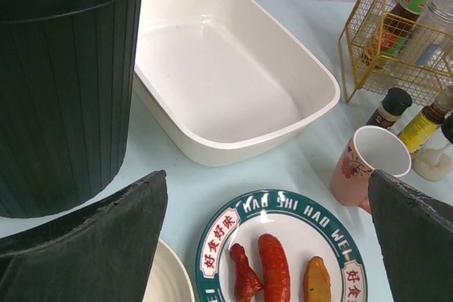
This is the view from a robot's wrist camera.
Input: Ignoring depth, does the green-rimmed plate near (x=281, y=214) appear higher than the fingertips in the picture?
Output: No
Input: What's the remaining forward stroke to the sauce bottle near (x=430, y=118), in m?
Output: 0.268 metres
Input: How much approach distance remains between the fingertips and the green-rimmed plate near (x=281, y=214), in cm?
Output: 12.7 centimetres
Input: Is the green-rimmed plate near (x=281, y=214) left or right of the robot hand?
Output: Right
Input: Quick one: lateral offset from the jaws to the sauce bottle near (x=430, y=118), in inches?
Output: 9.4 inches to the right
